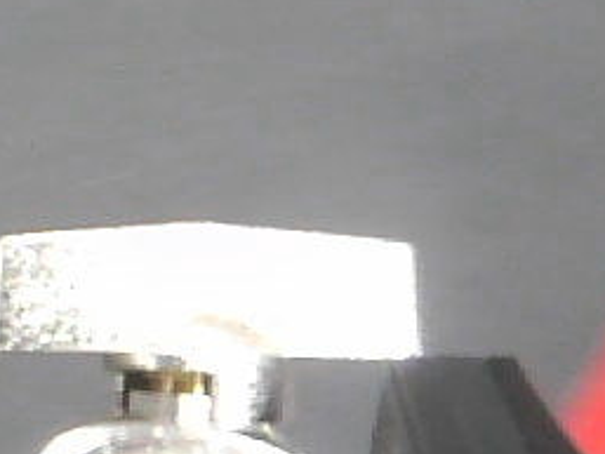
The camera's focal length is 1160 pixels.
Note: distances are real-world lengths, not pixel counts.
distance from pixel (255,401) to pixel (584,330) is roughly 353 millimeters
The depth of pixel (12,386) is 402 millimeters.
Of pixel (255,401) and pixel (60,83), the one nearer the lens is pixel (255,401).
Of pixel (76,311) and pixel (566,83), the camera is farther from pixel (566,83).
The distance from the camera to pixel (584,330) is 455 millimeters.
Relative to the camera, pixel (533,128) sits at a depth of 509 millimeters.
